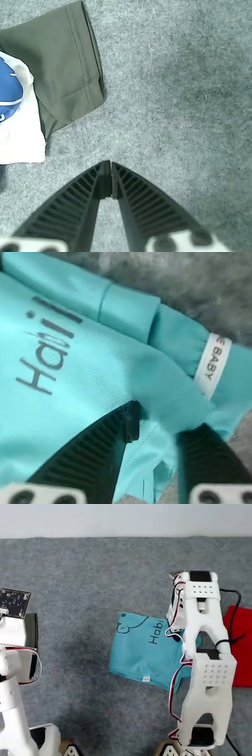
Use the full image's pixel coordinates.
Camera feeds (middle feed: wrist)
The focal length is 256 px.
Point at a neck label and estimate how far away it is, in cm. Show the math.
Pixel: (212, 365)
Endpoints: (203, 391), (221, 337)
Apparent size = √((221 - 203)² + (391 - 337)²) = 57 px
True size ≈ 2.7 cm
Distance = focal length × true size / apparent size = 256 × 2.7 / 57 = 12.1 cm
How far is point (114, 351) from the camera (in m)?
0.12
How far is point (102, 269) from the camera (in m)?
0.11
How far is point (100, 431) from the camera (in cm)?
10.5
